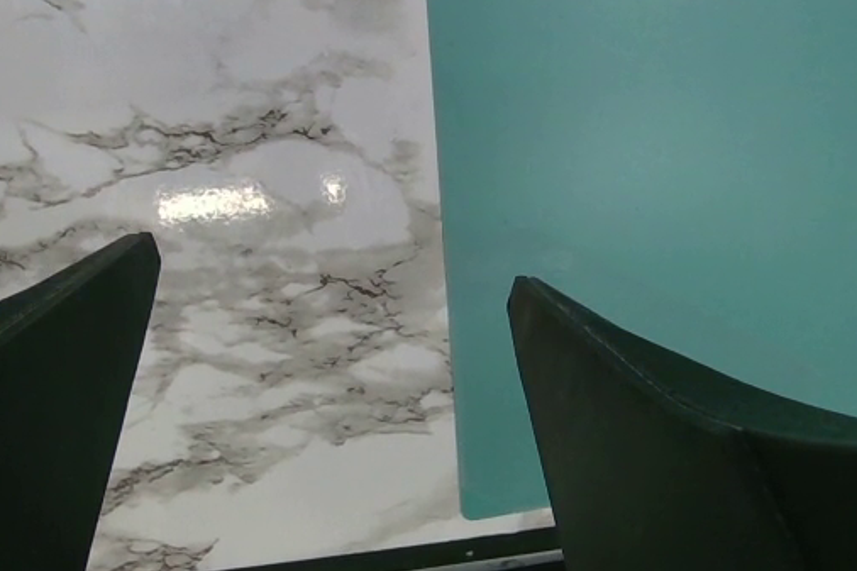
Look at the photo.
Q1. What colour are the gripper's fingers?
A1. Very dark green, nearly black

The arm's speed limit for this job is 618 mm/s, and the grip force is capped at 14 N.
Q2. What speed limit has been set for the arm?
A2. The arm's speed limit is 618 mm/s.

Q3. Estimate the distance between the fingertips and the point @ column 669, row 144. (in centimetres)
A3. Close to 20.9 cm.

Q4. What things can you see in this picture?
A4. Two dark gripper fingers, a marble-patterned surface, a flat teal sheet

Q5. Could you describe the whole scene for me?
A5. The camera looks down at a glossy, white surface with grey and brown marble-like veins, and a flat teal sheet covers the right side. Two dark gripper fingers reach in from the left and right edges. Bright light reflects off the shiny surface on the left.

